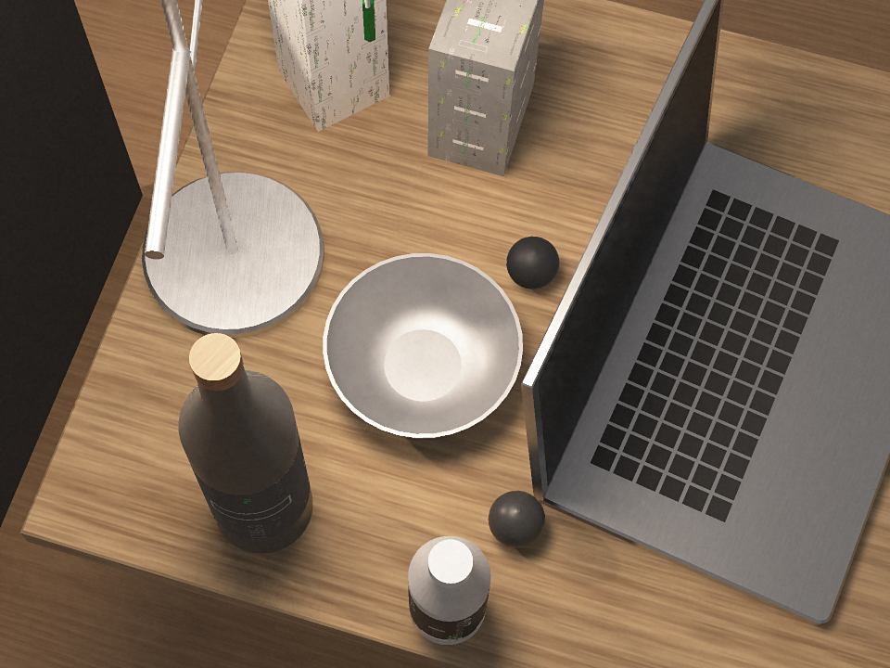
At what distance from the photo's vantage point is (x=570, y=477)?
1176 mm

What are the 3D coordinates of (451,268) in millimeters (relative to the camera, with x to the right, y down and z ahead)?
(5, -52, 1213)

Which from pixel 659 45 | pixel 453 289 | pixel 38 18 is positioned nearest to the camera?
pixel 453 289

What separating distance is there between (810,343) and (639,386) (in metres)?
0.14

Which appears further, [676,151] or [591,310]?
[676,151]

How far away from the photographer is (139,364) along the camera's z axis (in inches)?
48.06

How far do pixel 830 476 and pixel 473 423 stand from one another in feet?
0.92

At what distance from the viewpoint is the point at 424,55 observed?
1.34 meters

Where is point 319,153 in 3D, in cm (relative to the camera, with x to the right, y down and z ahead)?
(-10.6, -15.2, 129.8)

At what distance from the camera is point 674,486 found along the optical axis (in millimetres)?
1173

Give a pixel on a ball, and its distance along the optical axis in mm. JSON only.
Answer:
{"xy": [516, 519], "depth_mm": 1132}

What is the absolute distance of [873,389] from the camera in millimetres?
1208

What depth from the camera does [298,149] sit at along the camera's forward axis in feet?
4.26

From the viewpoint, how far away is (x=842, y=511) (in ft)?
3.83

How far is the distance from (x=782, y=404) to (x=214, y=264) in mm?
466

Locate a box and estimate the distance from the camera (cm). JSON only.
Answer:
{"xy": [481, 80], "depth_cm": 116.6}

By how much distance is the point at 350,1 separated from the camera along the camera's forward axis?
1.17 metres

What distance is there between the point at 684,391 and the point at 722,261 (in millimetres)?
120

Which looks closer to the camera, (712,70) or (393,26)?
(712,70)
